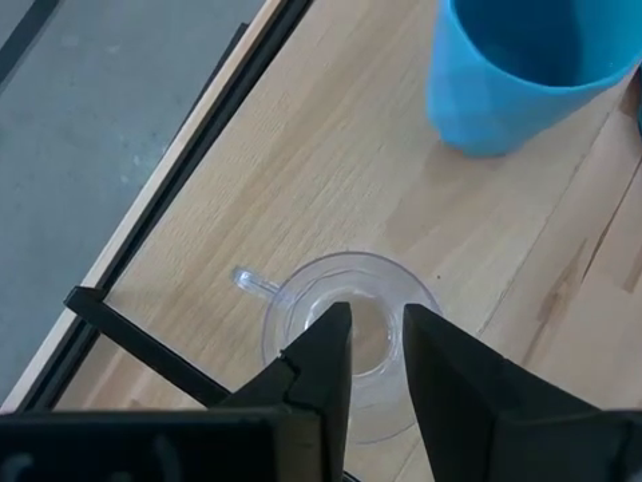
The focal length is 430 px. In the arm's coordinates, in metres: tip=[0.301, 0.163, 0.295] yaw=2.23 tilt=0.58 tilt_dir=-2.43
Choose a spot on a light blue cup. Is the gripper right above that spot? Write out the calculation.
Light blue cup: at (528, 54)
Spot straight below the gripper: (366, 335)
Error right in the picture ≈ 0.087 m
Error up in the picture ≈ 0.143 m
Picture right, in the arm's axes = (cos(yaw), sin(yaw)) = (cos(2.23), sin(2.23)) = (-0.612, 0.790)
Picture up, in the arm's axes = (-sin(yaw), cos(yaw)) = (-0.790, -0.612)
Move = error right * picture right + error up * picture up = 0.087 * (-0.612, 0.790) + 0.143 * (-0.790, -0.612) = (-0.166, -0.019) m
Target = tip + move = (0.301, 0.163) + (-0.166, -0.019) = (0.135, 0.144) m
Distance to move = sqrt((-0.166)^2 + (-0.019)^2) = 0.167 m
Lined up (within 0.02 m)? 0.167 >= 0.02, so no
